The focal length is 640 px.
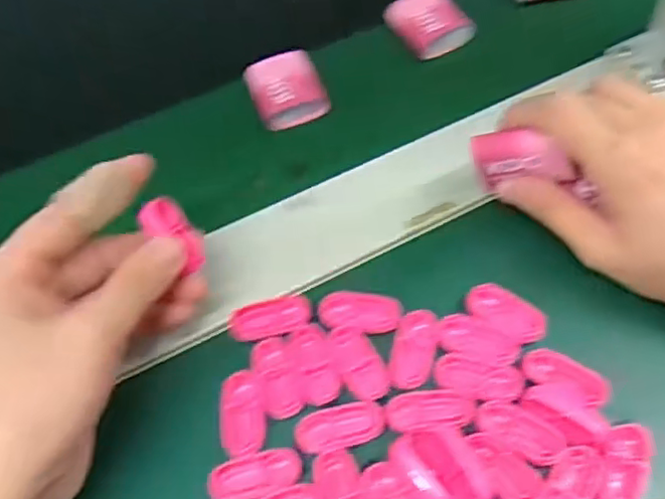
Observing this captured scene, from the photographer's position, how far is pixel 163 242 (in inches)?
10.14

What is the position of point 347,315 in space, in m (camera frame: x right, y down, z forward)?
(0.007, 0.029, 0.283)

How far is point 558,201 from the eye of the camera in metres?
0.284

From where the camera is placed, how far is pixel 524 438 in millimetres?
249

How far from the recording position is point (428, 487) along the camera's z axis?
0.240 m

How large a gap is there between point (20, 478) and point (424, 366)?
0.499ft

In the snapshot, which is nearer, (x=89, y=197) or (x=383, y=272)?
(x=89, y=197)

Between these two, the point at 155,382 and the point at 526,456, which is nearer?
the point at 526,456

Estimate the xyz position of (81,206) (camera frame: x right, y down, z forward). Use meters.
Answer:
(-0.097, -0.017, 0.253)

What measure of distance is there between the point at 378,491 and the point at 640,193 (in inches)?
6.06

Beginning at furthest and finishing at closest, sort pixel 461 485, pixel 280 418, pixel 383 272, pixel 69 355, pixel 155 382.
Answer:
1. pixel 383 272
2. pixel 155 382
3. pixel 280 418
4. pixel 461 485
5. pixel 69 355

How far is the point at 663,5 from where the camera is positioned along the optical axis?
352 mm

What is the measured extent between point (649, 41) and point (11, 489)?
14.52 inches

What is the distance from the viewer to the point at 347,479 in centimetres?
24.7

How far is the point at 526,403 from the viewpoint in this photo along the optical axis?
0.838 ft

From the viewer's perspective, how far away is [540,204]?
28.9cm

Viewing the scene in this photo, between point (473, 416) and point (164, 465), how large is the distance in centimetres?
13.8

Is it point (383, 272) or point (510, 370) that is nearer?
point (510, 370)

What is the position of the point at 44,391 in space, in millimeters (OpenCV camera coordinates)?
(-91, 45, 208)

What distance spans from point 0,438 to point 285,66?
244mm

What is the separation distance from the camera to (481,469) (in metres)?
0.236

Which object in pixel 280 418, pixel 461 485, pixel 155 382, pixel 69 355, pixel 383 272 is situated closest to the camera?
pixel 69 355

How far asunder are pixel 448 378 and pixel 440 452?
0.034m
